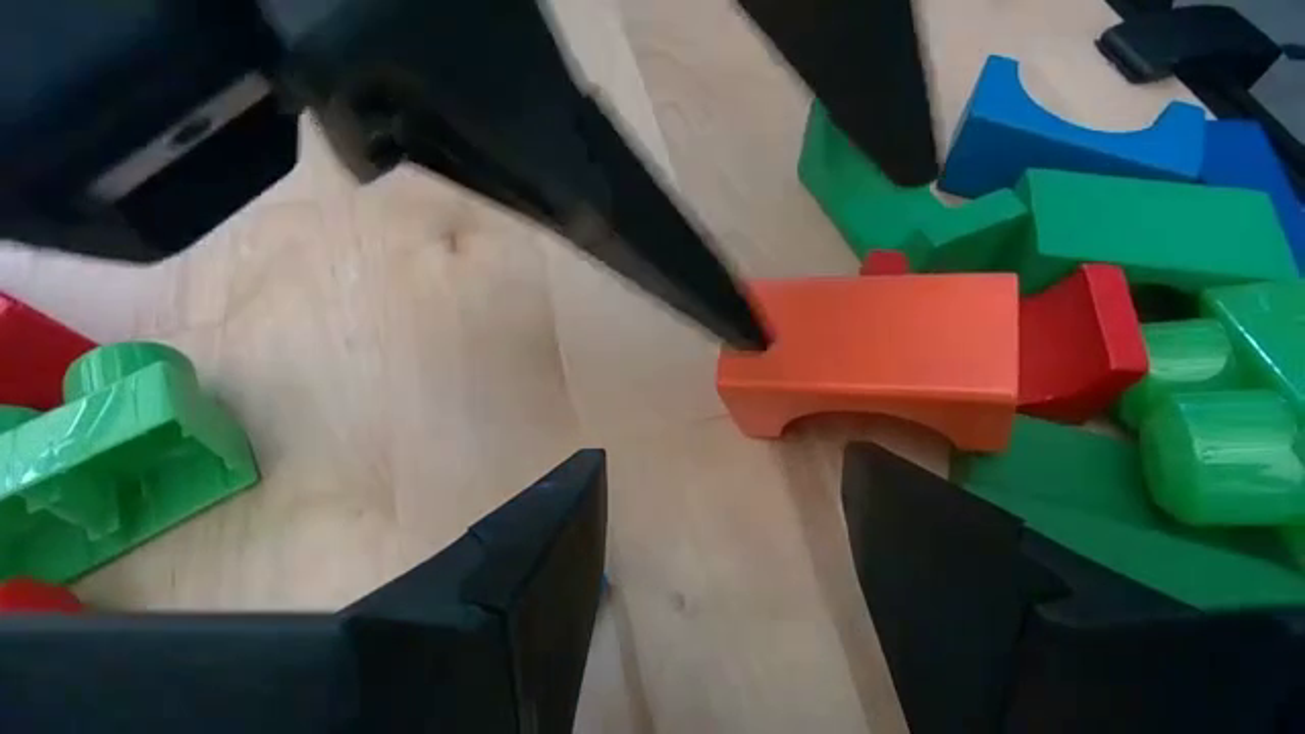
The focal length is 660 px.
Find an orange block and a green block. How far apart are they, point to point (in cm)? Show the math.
Orange block: pixel (894, 345), depth ≈ 13.1 cm
Green block: pixel (133, 457), depth ≈ 14.5 cm
Offset across the image ≈ 16.5 cm
Depth offset = 14.5 - 13.1 = 1.4 cm
Total distance = √(offset across the image² + depth offset²) = √(16.5² + 1.4²) = 16.6 cm
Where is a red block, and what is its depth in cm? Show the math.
Pixel: (1081, 329)
Edges: (1083, 266), (1083, 421)
Size in the image = 421 - 266 = 155 px
Physical size ≈ 3.7 cm
Depth = focal length × physical size / size in the image = 660 × 3.7 / 155 = 15.8 cm
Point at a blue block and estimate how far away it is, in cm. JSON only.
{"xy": [1012, 139], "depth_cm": 18.3}
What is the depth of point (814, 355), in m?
0.136
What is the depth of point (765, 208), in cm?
20.5
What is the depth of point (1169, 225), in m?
0.161
